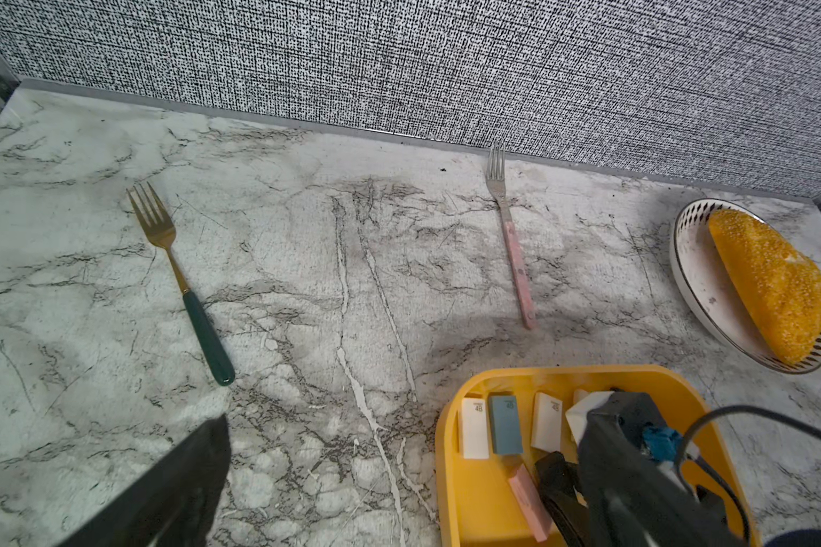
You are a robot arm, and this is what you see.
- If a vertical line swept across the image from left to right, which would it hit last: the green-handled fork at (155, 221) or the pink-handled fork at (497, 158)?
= the pink-handled fork
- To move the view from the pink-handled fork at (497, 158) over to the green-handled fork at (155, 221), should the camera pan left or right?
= left
